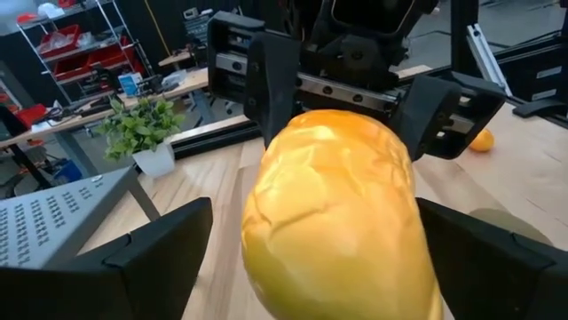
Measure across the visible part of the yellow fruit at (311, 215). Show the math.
Physical size: about 4.9 cm
Edge pixels: (243, 215), (418, 215)
Apparent size = 418 - 243 = 175 px
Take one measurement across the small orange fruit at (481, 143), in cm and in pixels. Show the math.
Physical size: about 2.8 cm
Edge pixels: (476, 150), (491, 133)
Apparent size = sqrt((491 - 476)^2 + (150 - 133)^2) = 23 px
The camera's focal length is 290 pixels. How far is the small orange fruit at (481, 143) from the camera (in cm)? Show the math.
Depth = focal length * physical size / apparent size = 290 * 2.8 / 23 = 35.3 cm
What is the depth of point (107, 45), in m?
4.21
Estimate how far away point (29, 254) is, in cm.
17.8
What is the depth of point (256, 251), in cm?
7.6
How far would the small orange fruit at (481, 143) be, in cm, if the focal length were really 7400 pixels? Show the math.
Depth = focal length * physical size / apparent size = 7400 * 2.8 / 23 = 900.9 cm
